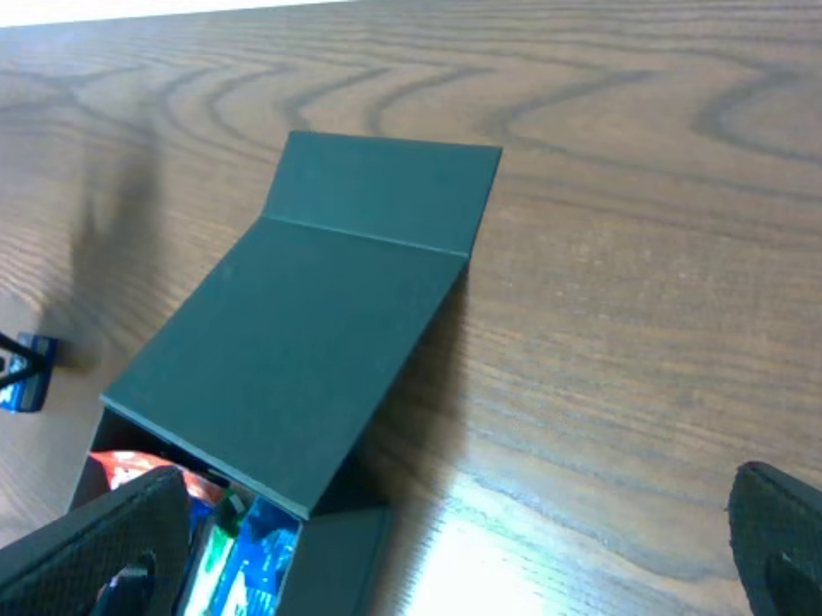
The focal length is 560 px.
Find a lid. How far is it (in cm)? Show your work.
Location: (257, 382)
Edge pixels: (204, 457), (404, 140)
Size in pixels = sqrt((404 - 204)**2 + (457 - 140)**2) = 375 px
True size ~ 25.4 cm
Depth = focal length * true size / size in pixels = 560 * 25.4 / 375 = 37.9 cm
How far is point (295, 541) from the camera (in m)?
0.293
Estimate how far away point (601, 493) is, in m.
0.296
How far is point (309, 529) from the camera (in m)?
0.279
